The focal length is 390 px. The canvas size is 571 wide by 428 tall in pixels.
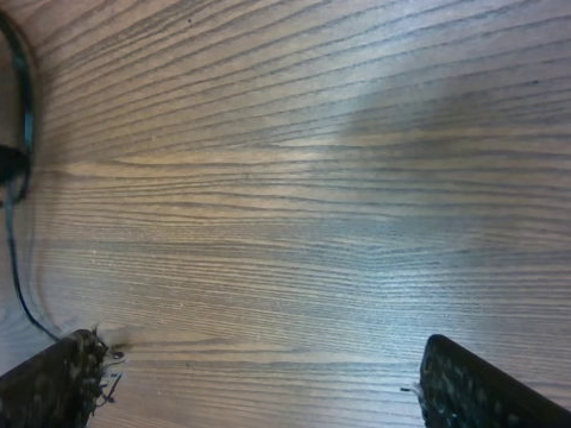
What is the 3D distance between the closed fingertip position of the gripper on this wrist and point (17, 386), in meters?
0.052

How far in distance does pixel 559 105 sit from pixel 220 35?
0.191m

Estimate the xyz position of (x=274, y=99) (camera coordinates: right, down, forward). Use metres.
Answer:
(-0.007, -0.072, 0.243)

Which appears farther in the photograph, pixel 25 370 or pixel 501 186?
pixel 501 186

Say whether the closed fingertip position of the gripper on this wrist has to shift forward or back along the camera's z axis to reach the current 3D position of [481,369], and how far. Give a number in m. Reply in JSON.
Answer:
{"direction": "back", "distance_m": 0.019}

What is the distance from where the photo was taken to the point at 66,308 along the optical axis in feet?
1.298

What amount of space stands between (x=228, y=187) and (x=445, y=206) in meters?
0.143

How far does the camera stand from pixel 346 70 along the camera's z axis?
0.731ft

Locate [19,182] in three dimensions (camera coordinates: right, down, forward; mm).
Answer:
(-252, -30, 351)

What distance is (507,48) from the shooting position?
0.194 meters

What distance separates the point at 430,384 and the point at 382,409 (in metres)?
0.236

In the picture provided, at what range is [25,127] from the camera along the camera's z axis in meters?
0.321

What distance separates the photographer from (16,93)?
31.3 centimetres

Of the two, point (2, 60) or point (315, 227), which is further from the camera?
point (2, 60)

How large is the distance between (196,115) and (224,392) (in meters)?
0.252

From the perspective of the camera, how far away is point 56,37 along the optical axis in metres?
0.281

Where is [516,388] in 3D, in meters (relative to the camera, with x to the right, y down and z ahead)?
(0.040, 0.030, 0.068)

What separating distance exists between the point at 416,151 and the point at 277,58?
9.9 cm

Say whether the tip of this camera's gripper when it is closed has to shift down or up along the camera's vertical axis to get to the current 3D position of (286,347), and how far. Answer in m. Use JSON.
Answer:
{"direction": "down", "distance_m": 0.073}

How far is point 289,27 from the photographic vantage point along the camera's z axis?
0.225 meters

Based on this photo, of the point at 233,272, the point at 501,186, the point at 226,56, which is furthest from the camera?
the point at 233,272

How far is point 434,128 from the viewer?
218 millimetres

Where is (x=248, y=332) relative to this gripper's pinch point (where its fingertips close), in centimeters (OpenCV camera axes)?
(-2.7, 6.4, 22.5)

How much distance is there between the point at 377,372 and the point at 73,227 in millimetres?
291

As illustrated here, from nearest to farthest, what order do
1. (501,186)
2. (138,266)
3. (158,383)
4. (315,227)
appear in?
(501,186) < (315,227) < (138,266) < (158,383)

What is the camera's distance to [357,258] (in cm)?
26.3

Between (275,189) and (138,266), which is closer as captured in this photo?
(275,189)
